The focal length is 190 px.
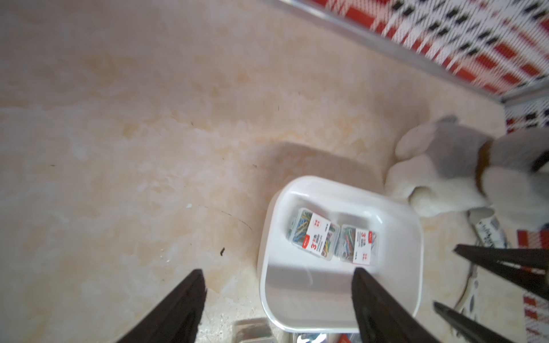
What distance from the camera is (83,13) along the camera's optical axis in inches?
9.03

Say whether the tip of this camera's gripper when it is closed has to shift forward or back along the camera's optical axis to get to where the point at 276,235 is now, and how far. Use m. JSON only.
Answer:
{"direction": "forward", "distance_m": 0.183}

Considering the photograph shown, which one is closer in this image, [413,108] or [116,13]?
[116,13]

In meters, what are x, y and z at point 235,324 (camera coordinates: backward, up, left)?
(-0.250, -0.189, 0.055)

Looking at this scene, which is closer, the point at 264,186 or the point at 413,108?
the point at 264,186

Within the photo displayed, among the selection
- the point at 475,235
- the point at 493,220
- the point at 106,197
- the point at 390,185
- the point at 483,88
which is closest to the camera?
the point at 106,197

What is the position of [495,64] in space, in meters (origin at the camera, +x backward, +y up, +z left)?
(-0.488, 0.251, -0.554)

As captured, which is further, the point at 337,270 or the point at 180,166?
the point at 337,270

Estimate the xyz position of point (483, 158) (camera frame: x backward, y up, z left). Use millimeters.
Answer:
(-263, 15, -282)

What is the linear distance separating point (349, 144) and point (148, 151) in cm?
30.8

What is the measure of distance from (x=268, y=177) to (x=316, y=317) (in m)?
0.177

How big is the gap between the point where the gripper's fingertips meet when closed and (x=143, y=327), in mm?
55

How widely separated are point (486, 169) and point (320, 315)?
0.924ft

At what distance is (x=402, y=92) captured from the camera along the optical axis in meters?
0.410

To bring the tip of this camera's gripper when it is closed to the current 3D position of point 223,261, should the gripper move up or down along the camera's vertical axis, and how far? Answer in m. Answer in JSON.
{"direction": "down", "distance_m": 0.063}

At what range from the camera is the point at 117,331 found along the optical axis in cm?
20.9

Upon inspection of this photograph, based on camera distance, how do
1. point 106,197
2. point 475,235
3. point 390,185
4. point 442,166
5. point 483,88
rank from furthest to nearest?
1. point 483,88
2. point 475,235
3. point 390,185
4. point 442,166
5. point 106,197

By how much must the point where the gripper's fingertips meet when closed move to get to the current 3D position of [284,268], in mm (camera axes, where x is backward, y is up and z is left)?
(-182, -83, -10)

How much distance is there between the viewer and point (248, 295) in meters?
0.259

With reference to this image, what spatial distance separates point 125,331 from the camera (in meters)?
0.212

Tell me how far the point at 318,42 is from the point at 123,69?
30.1cm

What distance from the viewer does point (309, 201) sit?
0.302 m

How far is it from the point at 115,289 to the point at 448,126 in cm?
51.6

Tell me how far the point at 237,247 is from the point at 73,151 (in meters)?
0.213

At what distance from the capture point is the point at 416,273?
287 mm

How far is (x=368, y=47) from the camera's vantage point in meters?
0.390

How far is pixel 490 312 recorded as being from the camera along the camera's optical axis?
1.416ft
